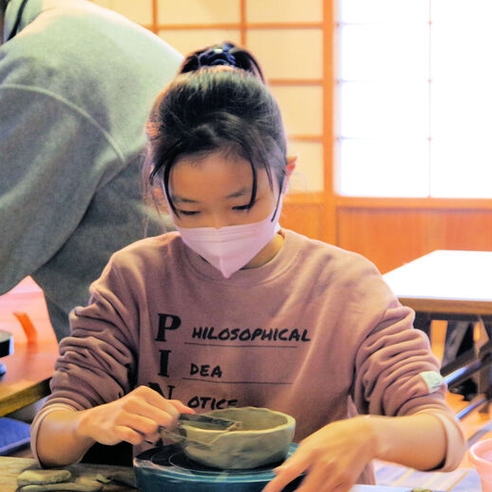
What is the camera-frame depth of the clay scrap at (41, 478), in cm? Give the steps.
Edge pixels: (16, 478), (72, 475)
Actual size parallel to the image plane: about 7.5 cm
Size in the image = sqrt((72 - 16)^2 + (478 - 475)^2) = 56 px
Focal length: about 2300 px
Depth = focal length * actual size / size in the image = 2300 * 7.5 / 56 = 308.0 cm
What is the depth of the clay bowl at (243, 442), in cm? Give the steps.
Edge pixels: (177, 443), (293, 438)
Actual size parallel to the image plane: about 14.8 cm
Size in the image = sqrt((293 - 177)^2 + (443 - 438)^2) = 116 px
Depth = focal length * actual size / size in the image = 2300 * 14.8 / 116 = 293.4 cm
